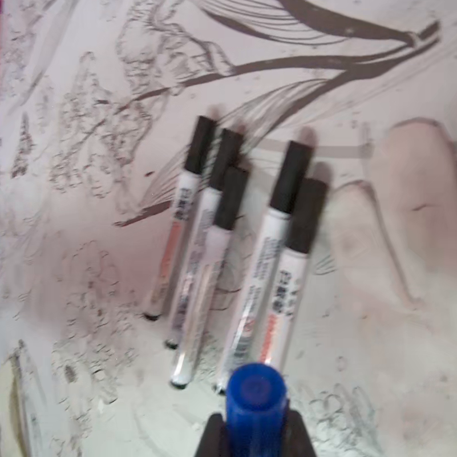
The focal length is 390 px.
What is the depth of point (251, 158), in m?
0.226
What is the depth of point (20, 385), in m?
0.467
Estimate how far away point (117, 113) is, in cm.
33.5
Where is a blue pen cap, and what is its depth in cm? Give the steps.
Position in the image: (255, 387)
Endpoints: (227, 437), (280, 437)
Span in the image = 280 - 227 = 53 px
Physical span ≈ 1.1 cm
Distance = focal length * physical span / span in the image = 390 * 1.1 / 53 = 8.1 cm
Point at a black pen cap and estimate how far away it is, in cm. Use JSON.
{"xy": [236, 176], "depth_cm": 22.0}
